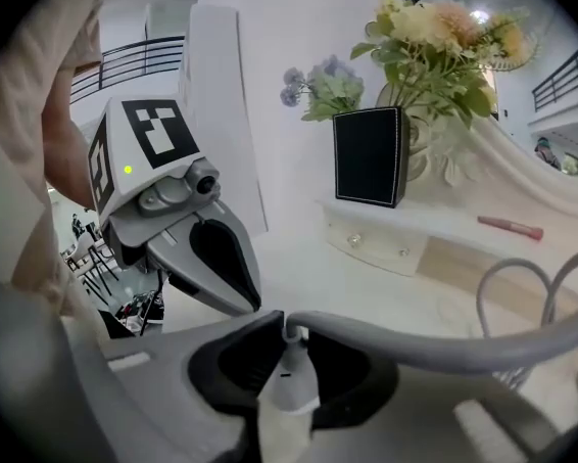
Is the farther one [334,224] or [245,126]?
[245,126]

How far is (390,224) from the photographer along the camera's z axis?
16.5 centimetres

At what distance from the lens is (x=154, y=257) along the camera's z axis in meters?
0.09

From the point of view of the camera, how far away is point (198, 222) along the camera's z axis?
0.13 metres

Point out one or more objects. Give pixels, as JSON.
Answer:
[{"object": "limp grey cord", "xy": [460, 340]}]

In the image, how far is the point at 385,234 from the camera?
0.18 meters

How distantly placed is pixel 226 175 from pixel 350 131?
710 millimetres

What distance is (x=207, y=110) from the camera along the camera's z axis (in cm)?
57.6

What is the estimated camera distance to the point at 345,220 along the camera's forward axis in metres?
0.23

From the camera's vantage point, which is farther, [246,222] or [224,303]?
[246,222]

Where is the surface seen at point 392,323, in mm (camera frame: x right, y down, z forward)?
(114, 102, 134)

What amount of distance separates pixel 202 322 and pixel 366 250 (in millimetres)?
252

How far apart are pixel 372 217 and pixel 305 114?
228mm

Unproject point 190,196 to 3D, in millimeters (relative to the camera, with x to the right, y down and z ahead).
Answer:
(-83, -29, 117)

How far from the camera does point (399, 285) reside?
0.578ft

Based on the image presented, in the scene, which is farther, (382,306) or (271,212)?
(271,212)

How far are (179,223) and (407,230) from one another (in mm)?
238

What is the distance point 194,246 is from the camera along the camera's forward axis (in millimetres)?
115
